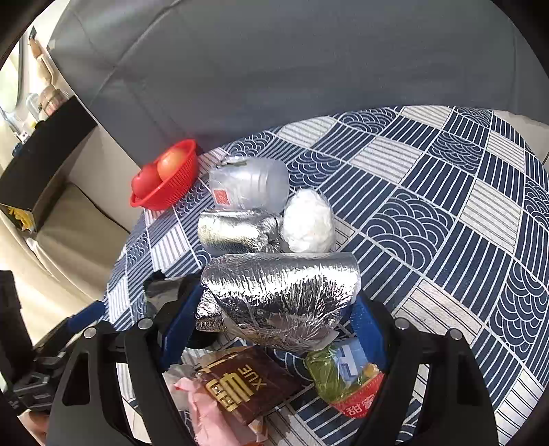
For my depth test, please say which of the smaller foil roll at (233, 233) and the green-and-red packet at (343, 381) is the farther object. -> the smaller foil roll
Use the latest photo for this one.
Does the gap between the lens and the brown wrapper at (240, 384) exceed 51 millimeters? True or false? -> true
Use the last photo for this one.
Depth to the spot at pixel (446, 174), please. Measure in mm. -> approximately 171 millimeters
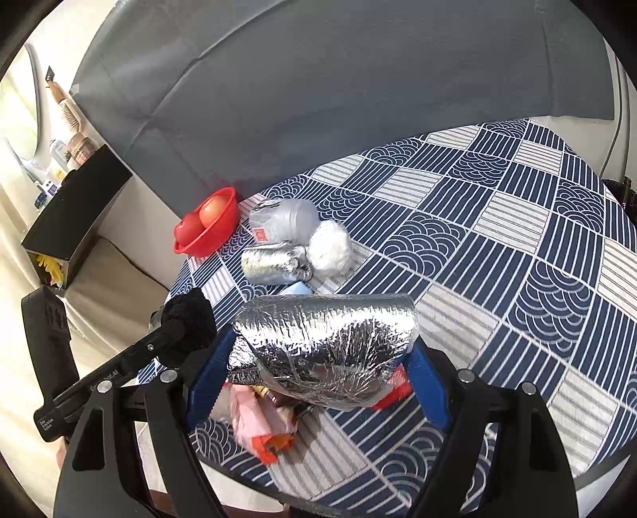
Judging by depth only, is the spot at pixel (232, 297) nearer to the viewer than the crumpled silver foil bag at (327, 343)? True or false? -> false
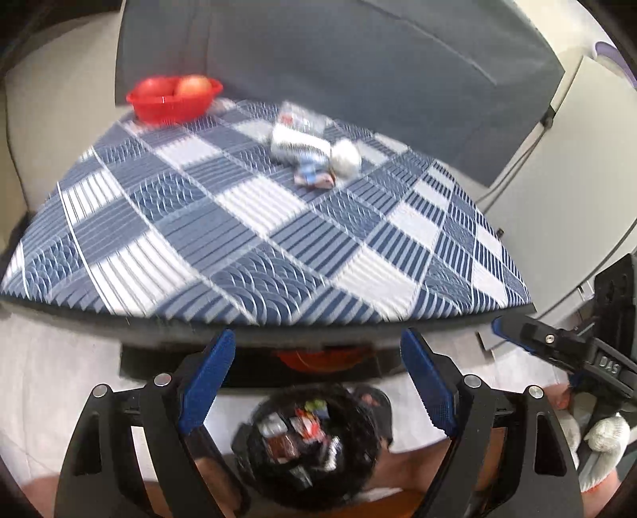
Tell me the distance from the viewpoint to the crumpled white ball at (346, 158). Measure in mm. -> approximately 314 millimeters
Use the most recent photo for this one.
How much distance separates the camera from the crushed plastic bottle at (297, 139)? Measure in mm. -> approximately 285 millimeters
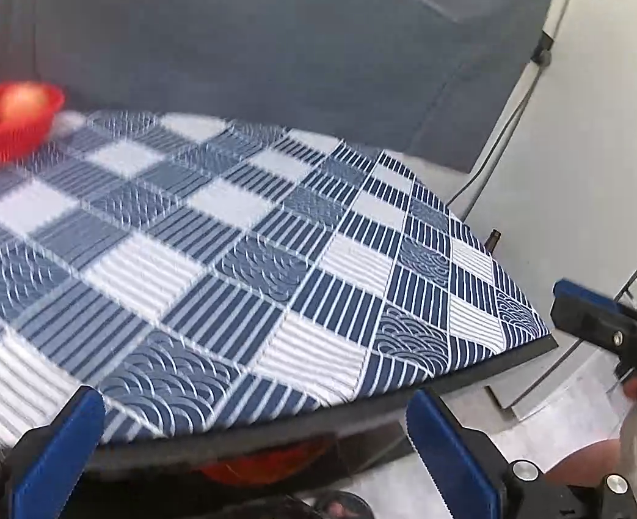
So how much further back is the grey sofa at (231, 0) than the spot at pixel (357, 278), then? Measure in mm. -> approximately 58 millimeters
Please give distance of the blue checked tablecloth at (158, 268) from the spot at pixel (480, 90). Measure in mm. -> approximately 768 millimeters
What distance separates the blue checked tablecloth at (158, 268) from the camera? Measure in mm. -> approximately 289 millimeters
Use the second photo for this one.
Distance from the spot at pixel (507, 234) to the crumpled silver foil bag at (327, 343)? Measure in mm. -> approximately 213 millimeters
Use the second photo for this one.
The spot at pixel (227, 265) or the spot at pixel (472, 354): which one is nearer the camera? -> the spot at pixel (472, 354)
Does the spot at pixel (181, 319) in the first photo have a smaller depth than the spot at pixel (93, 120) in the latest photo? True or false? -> true
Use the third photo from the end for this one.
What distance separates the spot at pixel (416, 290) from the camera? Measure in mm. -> approximately 208 millimeters
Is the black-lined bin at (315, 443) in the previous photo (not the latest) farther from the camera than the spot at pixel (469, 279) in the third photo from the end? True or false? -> true
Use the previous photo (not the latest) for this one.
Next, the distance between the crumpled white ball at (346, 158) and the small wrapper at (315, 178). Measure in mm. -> approximately 72 millimeters
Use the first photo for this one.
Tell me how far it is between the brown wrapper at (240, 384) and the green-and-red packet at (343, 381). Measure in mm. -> approximately 67 millimeters
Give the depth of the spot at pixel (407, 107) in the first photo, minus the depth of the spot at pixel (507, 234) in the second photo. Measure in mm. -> 66 millimeters
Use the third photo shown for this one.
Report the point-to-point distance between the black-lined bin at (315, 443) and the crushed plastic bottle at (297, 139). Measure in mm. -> approximately 546 millimeters
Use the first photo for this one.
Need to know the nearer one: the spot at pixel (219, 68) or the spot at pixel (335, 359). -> the spot at pixel (335, 359)
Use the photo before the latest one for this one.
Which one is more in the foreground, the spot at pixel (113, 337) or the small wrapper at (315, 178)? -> the spot at pixel (113, 337)
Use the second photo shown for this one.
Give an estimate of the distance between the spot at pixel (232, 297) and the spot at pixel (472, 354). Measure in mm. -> approximately 311 millimeters
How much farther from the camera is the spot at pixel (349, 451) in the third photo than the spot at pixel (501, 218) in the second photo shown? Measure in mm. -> 204 millimeters
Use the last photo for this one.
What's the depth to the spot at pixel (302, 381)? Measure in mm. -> approximately 246 millimeters
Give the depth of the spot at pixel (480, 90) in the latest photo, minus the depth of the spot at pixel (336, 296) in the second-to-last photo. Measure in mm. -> 529 millimeters
